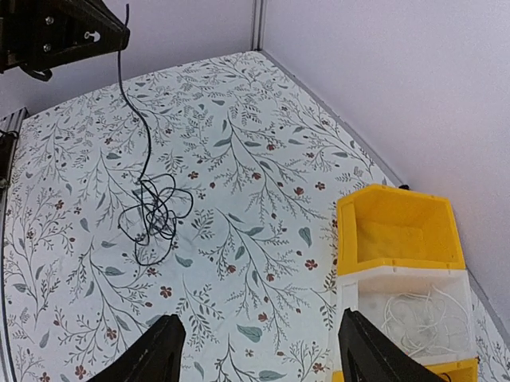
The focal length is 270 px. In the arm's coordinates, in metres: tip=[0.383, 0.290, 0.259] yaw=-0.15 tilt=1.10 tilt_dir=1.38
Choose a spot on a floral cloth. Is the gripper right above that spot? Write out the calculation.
Floral cloth: pixel (264, 162)
Going straight down, the gripper lands at: (241, 357)
Gap right in the picture ≈ 0.035 m
Gap up in the picture ≈ 0.311 m
Picture right, in the arm's axes = (cos(yaw), sin(yaw)) = (cos(-0.15), sin(-0.15)) = (0.989, -0.149)
Picture up, in the arm's axes = (-sin(yaw), cos(yaw)) = (0.149, 0.989)
Move = gap right × picture right + gap up × picture up = 0.035 × (0.989, -0.149) + 0.311 × (0.149, 0.989) = (0.081, 0.302) m
Target = tip + move = (0.383, 0.290) + (0.081, 0.302) = (0.464, 0.592) m
Distance to move = √(0.081² + 0.302²) = 0.313 m
Lined up (within 0.02 m)? 0.313 ≥ 0.02, so no
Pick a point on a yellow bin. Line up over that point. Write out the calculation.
Yellow bin: pixel (395, 227)
Going straight down, the gripper lands at: (241, 357)
Gap right in the picture ≈ 0.248 m
Gap up in the picture ≈ 0.181 m
Picture right, in the arm's axes = (cos(yaw), sin(yaw)) = (cos(-0.15), sin(-0.15)) = (0.989, -0.149)
Picture up, in the arm's axes = (-sin(yaw), cos(yaw)) = (0.149, 0.989)
Move = gap right × picture right + gap up × picture up = 0.248 × (0.989, -0.149) + 0.181 × (0.149, 0.989) = (0.272, 0.142) m
Target = tip + move = (0.383, 0.290) + (0.272, 0.142) = (0.655, 0.432) m
Distance to move = √(0.272² + 0.142²) = 0.307 m
Already lined up (within 0.02 m)? 0.307 ≥ 0.02, so no
